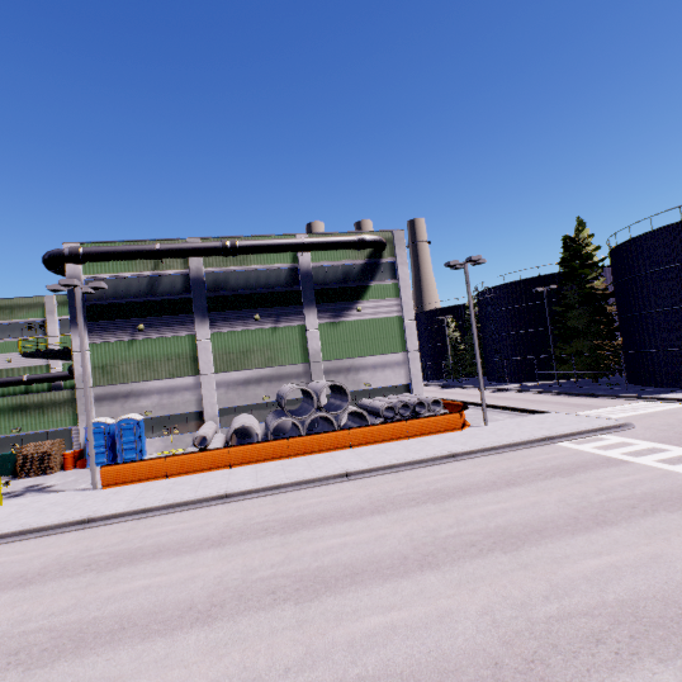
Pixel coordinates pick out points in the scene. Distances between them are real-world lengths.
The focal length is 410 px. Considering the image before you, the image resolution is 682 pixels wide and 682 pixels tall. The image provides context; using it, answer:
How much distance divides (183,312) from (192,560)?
69.7ft

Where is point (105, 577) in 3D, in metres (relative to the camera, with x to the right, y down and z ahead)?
(-6.24, 6.27, 10.63)

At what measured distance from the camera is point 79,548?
1283 centimetres

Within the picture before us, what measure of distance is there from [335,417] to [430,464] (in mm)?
9155

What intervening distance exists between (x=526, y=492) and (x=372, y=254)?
23179 millimetres

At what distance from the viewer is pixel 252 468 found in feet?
65.2

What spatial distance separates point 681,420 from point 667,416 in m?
1.29

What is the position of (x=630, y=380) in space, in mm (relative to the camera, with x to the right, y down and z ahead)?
(25807, 3579, 36421)

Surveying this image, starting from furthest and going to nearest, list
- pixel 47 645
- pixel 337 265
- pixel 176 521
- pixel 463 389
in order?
pixel 463 389 → pixel 337 265 → pixel 176 521 → pixel 47 645

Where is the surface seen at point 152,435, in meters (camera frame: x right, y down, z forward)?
(-13.23, 6.64, 28.26)

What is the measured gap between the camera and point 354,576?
9341mm

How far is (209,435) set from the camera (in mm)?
23728

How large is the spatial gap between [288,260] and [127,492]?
1939cm

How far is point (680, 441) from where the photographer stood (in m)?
17.2

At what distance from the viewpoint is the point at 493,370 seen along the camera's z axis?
53.5 meters

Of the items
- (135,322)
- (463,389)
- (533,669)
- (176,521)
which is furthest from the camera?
(463,389)

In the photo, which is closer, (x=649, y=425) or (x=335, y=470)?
(x=335, y=470)

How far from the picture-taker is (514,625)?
7.12m

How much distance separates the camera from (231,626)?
26.1 feet

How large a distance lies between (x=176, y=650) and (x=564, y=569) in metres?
7.96

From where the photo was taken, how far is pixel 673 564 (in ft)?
27.7

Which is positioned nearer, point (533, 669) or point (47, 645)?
point (533, 669)
